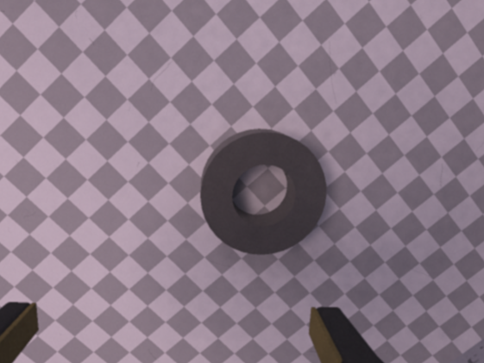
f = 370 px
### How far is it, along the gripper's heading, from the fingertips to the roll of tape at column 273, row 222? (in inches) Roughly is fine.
3

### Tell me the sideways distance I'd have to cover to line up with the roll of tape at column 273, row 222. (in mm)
42 right

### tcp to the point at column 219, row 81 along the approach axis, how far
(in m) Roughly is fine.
0.10

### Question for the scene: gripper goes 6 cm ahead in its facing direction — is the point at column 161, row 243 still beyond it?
yes

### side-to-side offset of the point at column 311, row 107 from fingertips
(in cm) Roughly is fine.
6 right

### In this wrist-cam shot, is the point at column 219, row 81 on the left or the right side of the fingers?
right

